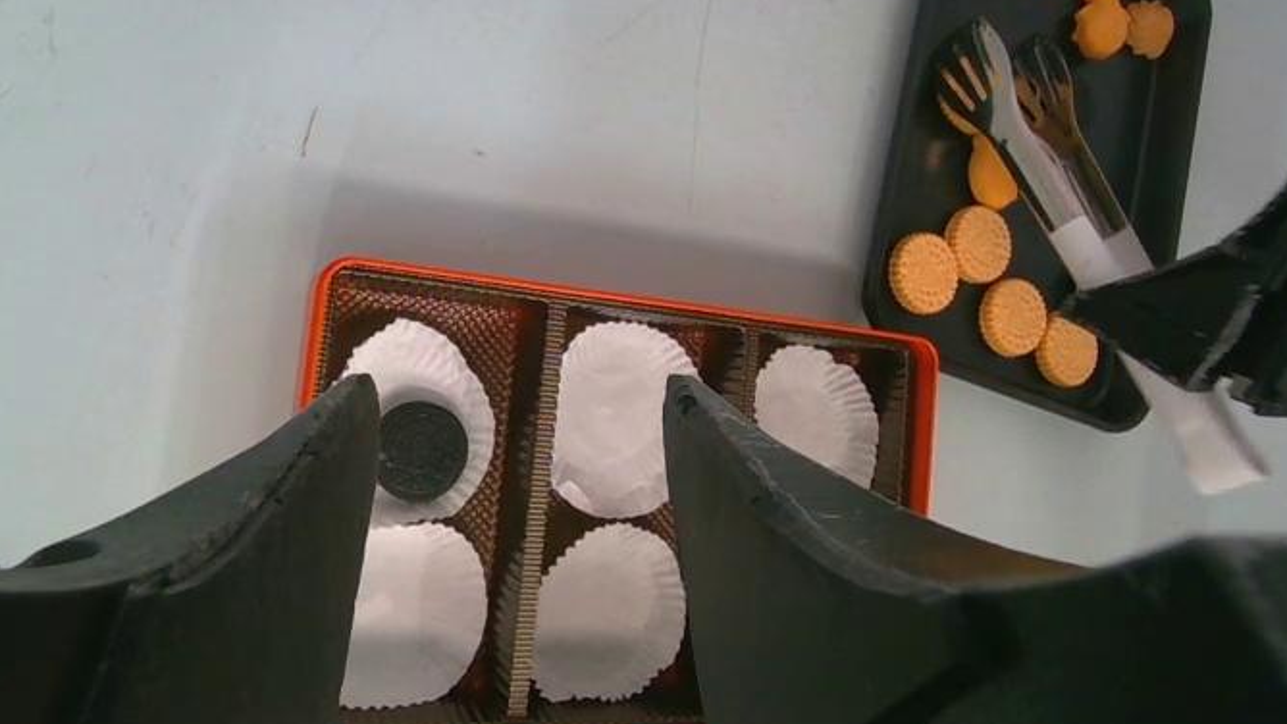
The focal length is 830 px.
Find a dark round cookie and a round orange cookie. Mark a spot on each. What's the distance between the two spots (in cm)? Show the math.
Dark round cookie: at (419, 465), depth ≈ 38.4 cm
Round orange cookie: at (923, 280), depth ≈ 49.2 cm
Difference across the image ≈ 29.9 cm
Depth difference = 49.2 - 38.4 = 10.8 cm
Straight-line distance = √(difference across the image² + depth difference²) = √(29.9² + 10.8²) = 31.8 cm
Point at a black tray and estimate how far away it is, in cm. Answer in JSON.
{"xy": [1133, 93], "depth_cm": 58.0}
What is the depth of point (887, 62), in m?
0.510
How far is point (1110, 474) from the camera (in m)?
0.548
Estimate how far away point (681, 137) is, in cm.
45.8
